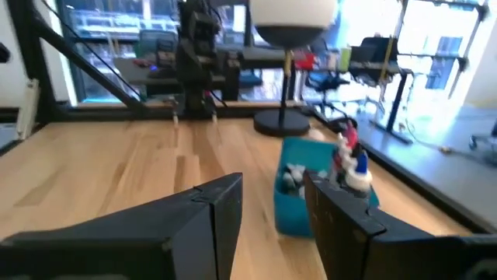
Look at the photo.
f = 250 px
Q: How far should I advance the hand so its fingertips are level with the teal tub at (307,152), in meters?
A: about 0.331 meters
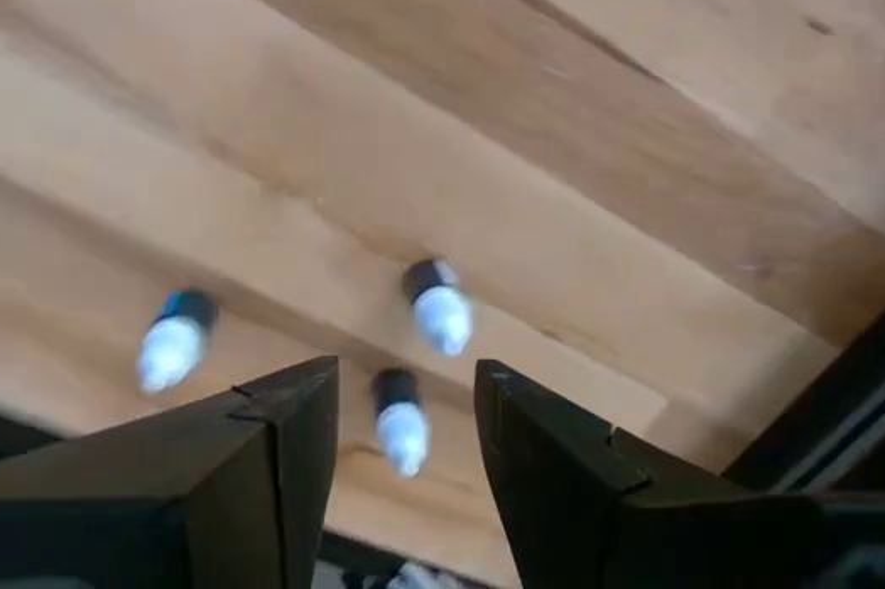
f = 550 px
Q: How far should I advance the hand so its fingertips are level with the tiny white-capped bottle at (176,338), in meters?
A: about 0.061 meters
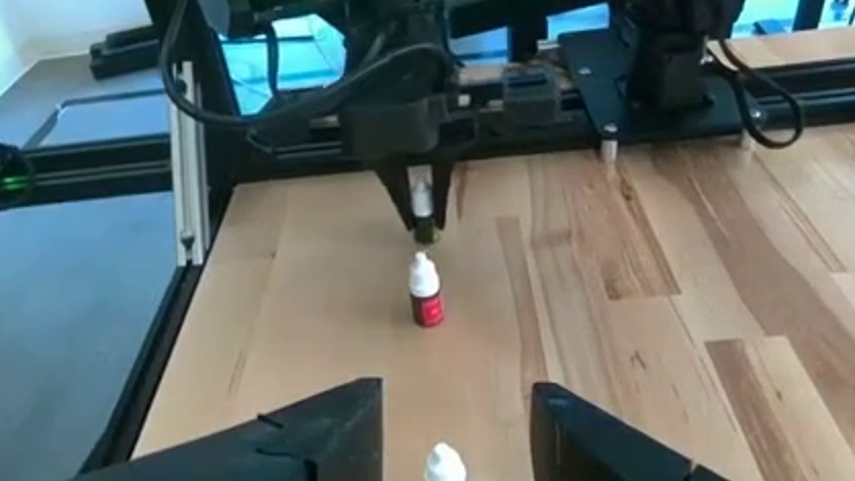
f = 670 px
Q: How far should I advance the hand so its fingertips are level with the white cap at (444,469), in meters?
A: about 0.142 meters
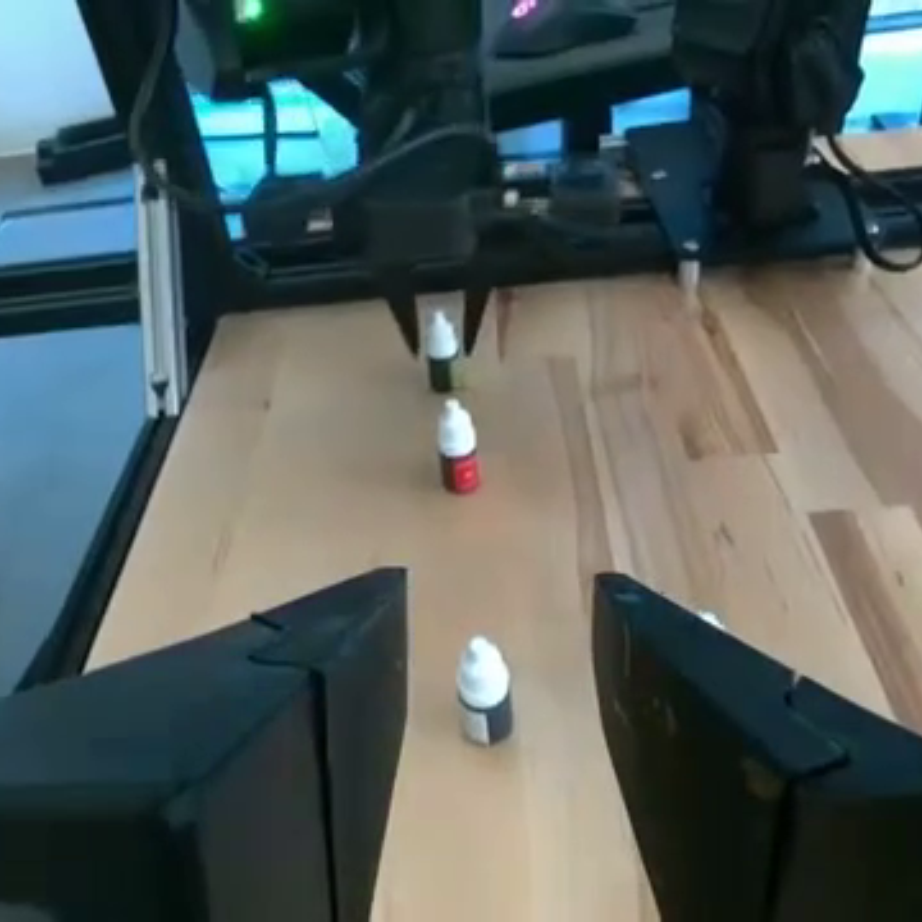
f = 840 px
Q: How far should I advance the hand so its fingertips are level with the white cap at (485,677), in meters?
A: about 0.143 meters
